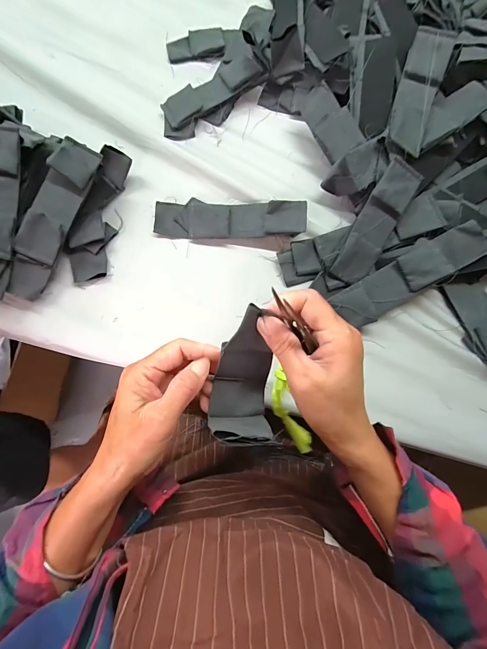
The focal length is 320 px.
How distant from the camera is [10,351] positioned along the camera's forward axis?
2.804ft

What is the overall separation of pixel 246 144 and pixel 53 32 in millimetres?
382

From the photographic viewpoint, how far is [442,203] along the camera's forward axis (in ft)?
1.259

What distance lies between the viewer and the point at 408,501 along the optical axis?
23.5cm

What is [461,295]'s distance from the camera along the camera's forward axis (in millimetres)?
394

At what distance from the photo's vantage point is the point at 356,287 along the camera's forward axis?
0.382 meters

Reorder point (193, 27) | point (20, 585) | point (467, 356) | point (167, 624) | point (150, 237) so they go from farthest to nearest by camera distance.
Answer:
point (193, 27), point (150, 237), point (467, 356), point (20, 585), point (167, 624)

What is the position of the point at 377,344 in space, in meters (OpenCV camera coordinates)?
(0.168, 0.024, 0.398)

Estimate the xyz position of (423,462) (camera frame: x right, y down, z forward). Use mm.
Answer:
(312, 239, 552)

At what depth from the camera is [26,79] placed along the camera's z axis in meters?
0.493

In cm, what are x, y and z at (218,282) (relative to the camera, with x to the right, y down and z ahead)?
(-3.2, -5.4, 41.3)

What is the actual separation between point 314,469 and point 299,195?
366 mm

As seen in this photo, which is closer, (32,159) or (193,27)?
(32,159)

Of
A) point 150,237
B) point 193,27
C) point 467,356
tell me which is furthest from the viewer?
point 193,27

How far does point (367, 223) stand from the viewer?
38.1 centimetres

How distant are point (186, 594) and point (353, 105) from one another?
1.744 ft

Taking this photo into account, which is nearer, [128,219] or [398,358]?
[398,358]

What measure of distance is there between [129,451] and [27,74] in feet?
1.989

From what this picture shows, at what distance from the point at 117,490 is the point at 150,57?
59.7 centimetres

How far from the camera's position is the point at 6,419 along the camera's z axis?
0.599 metres

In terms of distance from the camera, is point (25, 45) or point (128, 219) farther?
point (25, 45)

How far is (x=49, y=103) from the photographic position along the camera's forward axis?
483 millimetres

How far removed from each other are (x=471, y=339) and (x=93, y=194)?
1.652 ft
